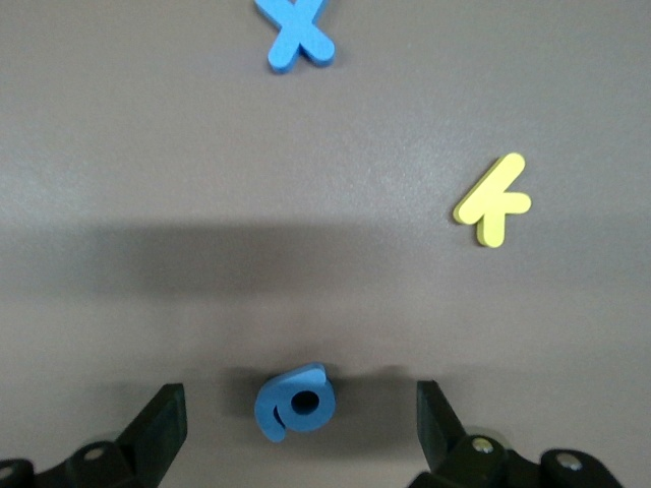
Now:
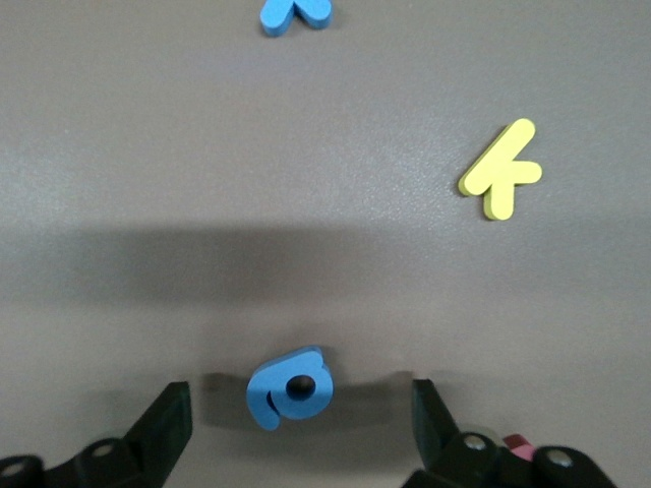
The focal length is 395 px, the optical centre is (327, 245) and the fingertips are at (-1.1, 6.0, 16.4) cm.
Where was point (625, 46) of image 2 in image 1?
[609, 84]
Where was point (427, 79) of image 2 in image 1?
[424, 114]
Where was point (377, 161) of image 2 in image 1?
[377, 190]
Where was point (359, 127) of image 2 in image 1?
[360, 159]
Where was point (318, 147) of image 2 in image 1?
[322, 177]
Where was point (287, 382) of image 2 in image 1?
[293, 397]
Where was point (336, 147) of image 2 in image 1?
[338, 177]
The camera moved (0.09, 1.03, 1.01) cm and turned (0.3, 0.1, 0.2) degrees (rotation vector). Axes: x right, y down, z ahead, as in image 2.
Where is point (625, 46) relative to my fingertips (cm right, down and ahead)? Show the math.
In image 1: (609, 84)
Lens distortion: small
Corrected for the turn = (609, 84) rotated by (-0.3, -0.1, -0.2) degrees = (607, 86)
Disparity in y = 86 − 46 = 40 px
Pixels from centre = 86 − 245 = -159 px
Depth = (focal length × move down − pixels from centre × move ahead) ÷ disparity = (395 × 1.03 − (-159) × 1.01) ÷ 40 = (406.85 − (-160.59)) ÷ 40 = 567.44 ÷ 40 = 14.2 cm
Right of the camera ≈ 10.8 cm
Down from the camera ≈ -7.3 cm
From the fingertips = (right, down, depth) − fingertips = (10.8, -7.3, 14.2) − (-1.1, 6.0, 16.4) = (11.9, -13.3, -2.2) cm
Would closing now pinch that exact spot? no
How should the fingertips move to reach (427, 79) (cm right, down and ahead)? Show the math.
In image 1: (424, 114)
Lens distortion: small
Corrected for the turn = (424, 114) rotated by (-0.3, -0.1, -0.2) degrees = (423, 116)
Disparity in y = 116 − 79 = 37 px
Pixels from centre = 116 − 245 = -129 px
Depth = (focal length × move down − pixels from centre × move ahead) ÷ disparity = (395 × 1.03 − (-129) × 1.01) ÷ 37 = (406.85 − (-130.29)) ÷ 37 = 537.14 ÷ 37 = 14.5 cm
Right of the camera = (x − centre x) × depth ÷ focal length = (427 − 327) × 14.5 ÷ 395 = 3.7 cm
Down from the camera = (y − centre y) × depth ÷ focal length = (79 − 245) × 14.5 ÷ 395 = -6.1 cm
From the fingertips = (right, down, depth) − fingertips = (3.7, -6.1, 14.5) − (-1.1, 6.0, 16.4) = (4.8, -12.1, -1.9) cm
Would closing now pinch that exact spot? no
